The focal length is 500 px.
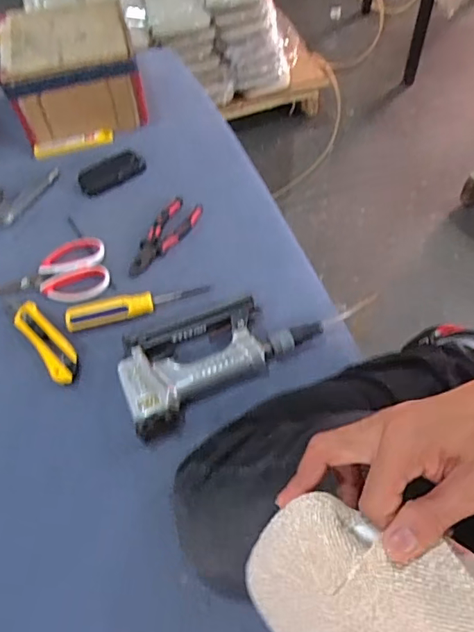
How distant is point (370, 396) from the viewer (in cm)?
51.4

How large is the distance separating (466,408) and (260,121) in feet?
6.417

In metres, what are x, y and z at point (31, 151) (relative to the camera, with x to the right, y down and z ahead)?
(-0.362, -0.289, 0.870)

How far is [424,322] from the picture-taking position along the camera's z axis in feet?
5.238

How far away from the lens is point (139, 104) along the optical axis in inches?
34.14

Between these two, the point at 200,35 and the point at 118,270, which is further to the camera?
the point at 200,35

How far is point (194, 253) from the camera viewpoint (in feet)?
2.347

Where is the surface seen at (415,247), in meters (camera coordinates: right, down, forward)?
(0.617, -0.237, 1.740)

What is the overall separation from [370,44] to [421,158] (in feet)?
2.679

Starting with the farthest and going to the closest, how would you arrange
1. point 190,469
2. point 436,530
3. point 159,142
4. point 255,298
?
point 159,142, point 255,298, point 190,469, point 436,530

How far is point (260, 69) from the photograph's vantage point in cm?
196.7

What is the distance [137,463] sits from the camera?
58.4 centimetres

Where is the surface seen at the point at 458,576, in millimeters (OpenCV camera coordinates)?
(121, 143, 277)

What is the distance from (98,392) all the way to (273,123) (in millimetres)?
1751

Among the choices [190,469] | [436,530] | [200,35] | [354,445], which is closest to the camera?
[436,530]

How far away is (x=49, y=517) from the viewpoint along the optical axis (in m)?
0.580

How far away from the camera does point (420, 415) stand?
29.9cm

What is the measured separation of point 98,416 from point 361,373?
0.316m

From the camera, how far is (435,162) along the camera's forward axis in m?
1.975

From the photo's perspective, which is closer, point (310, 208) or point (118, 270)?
point (118, 270)

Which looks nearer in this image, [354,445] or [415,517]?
[415,517]

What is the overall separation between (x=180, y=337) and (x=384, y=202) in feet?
4.602

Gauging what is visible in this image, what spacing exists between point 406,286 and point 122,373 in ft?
4.247
